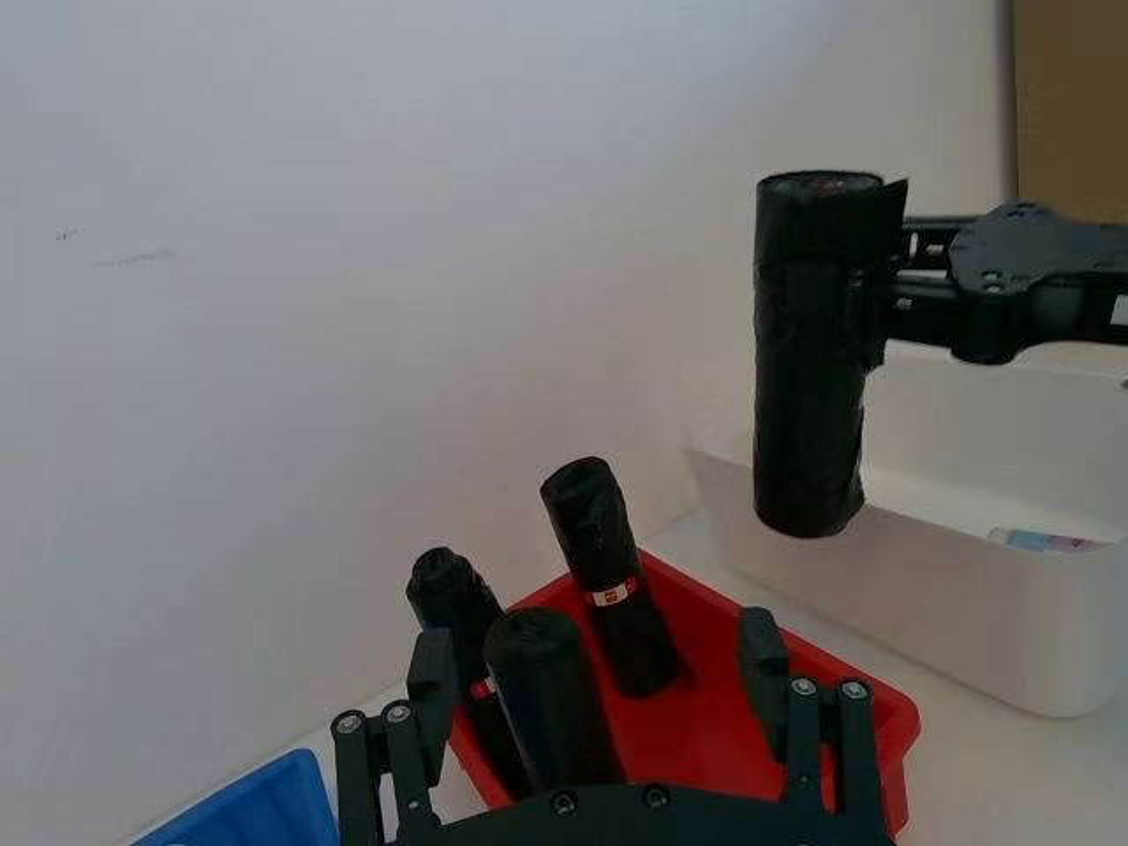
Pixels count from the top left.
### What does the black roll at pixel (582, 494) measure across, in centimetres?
around 3.8 cm

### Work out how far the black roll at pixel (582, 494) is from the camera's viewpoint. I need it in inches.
around 15.4 in

